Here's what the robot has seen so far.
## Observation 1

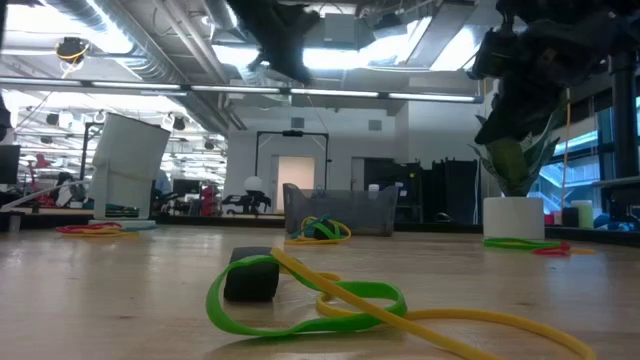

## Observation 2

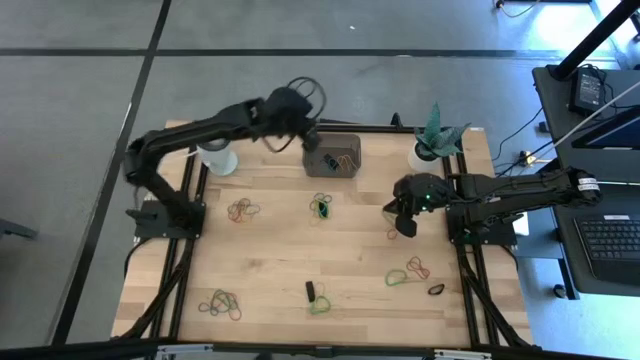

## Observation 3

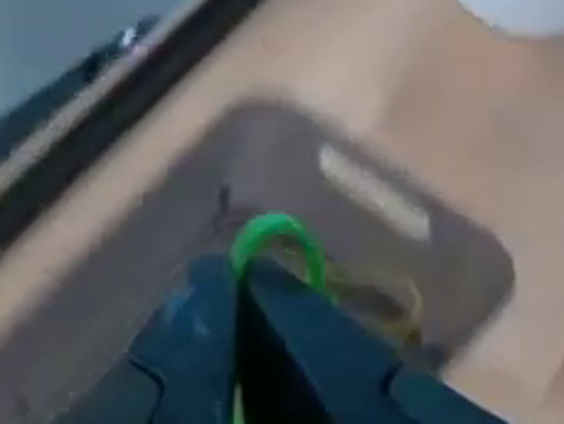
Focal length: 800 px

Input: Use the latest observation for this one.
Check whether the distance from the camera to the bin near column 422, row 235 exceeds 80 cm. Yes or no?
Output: No
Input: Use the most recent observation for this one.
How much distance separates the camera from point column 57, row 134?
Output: 41 cm
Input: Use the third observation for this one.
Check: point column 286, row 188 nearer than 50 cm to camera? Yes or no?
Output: Yes
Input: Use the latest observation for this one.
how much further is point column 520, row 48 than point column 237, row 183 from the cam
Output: 10 cm
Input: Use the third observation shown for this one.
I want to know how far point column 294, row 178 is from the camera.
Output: 39 cm
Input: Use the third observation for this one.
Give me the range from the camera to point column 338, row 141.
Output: 36 cm
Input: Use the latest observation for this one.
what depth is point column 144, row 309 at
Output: 38 cm
